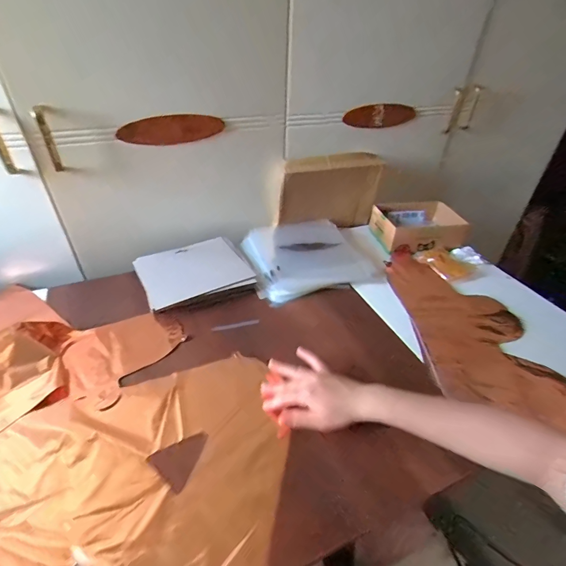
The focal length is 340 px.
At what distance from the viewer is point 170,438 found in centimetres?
43.7

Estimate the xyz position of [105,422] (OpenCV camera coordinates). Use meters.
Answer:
(-0.233, 0.182, 0.445)

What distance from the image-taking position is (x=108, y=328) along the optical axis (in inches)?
22.93

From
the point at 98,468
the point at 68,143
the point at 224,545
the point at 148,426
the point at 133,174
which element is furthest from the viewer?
the point at 133,174

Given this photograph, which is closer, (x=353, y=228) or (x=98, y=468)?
(x=98, y=468)

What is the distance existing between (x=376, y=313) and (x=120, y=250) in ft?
1.879

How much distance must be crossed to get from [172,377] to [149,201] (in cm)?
42.7

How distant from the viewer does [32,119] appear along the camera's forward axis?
0.523 metres

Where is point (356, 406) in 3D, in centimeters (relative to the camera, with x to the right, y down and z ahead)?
(9.3, 15.6, 43.0)

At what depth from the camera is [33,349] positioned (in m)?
0.500

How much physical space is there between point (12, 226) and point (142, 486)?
0.709 m

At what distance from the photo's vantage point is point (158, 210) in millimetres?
772

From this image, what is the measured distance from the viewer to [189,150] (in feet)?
2.299

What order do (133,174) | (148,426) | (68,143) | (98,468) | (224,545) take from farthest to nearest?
(133,174) → (68,143) → (148,426) → (98,468) → (224,545)

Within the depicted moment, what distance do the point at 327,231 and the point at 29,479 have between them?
26.93 inches

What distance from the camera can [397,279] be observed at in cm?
75.5

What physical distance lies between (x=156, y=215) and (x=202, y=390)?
1.500ft

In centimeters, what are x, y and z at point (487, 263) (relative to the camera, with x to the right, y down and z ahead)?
(48.1, -4.5, 80.3)

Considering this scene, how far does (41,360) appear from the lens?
0.497 metres

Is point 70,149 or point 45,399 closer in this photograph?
point 45,399

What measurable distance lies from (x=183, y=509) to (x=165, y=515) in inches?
0.74

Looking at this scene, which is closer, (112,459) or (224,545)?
(224,545)

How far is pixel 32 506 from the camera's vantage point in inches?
14.57
